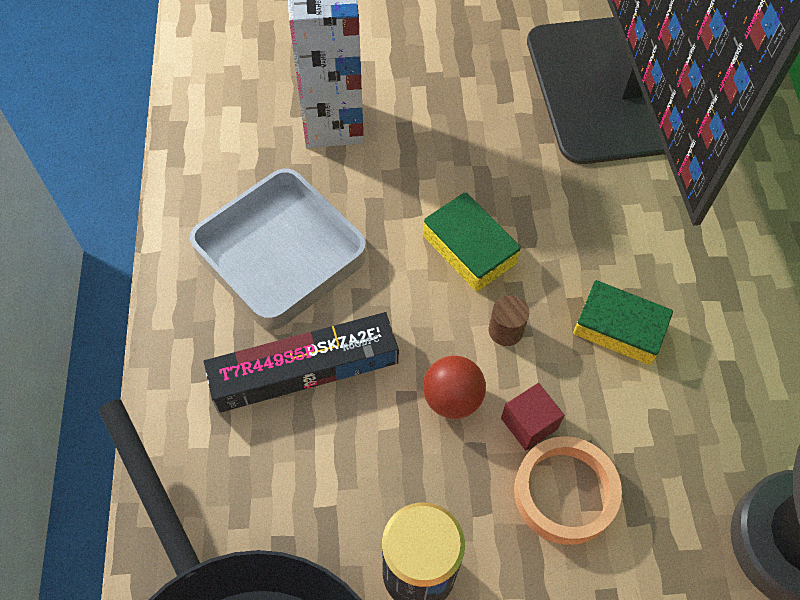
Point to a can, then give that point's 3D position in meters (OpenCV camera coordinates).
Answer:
(421,552), at (0.017, 0.198, 0.681)

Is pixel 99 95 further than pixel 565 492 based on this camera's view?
Yes

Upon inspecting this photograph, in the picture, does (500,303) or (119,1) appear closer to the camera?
(500,303)

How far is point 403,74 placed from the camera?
42.51 inches

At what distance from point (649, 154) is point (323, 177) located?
38.2cm

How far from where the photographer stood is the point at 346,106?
966 mm

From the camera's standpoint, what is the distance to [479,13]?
1132 mm

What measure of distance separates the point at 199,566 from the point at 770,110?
837 mm

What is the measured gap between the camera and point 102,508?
151.3 cm

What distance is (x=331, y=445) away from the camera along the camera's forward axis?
2.785 ft

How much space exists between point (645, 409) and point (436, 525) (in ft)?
0.953

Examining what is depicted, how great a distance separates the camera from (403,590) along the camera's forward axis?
707 mm

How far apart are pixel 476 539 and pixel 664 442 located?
0.695 ft

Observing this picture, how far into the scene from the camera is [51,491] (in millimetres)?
1522

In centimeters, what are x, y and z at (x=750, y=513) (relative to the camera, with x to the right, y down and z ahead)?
(31.8, 19.4, 78.7)

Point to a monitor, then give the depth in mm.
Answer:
(681, 78), 858 mm

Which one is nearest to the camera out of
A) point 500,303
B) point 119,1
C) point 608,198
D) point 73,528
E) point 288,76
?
point 500,303

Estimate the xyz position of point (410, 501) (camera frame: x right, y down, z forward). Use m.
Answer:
(0.010, 0.191, 0.823)

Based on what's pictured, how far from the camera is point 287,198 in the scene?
0.985m
